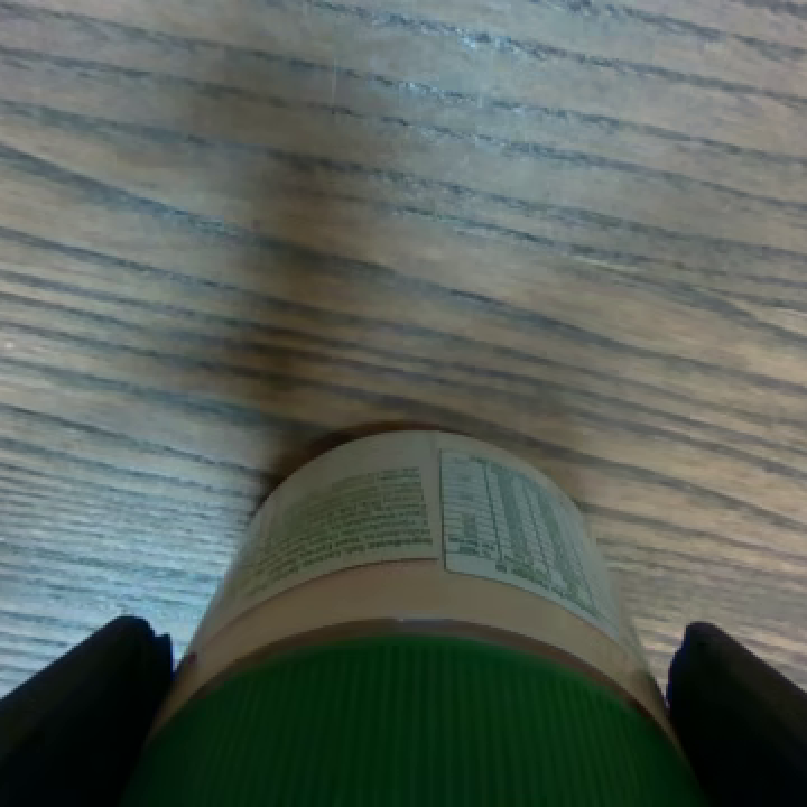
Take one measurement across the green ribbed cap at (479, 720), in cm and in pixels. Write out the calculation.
Physical span: about 4.9 cm
Edge pixels: (171, 720), (648, 720)
Span in pixels = 648 - 171 = 477 px
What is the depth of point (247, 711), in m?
0.068
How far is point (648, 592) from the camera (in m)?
0.153
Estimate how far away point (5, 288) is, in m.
0.119
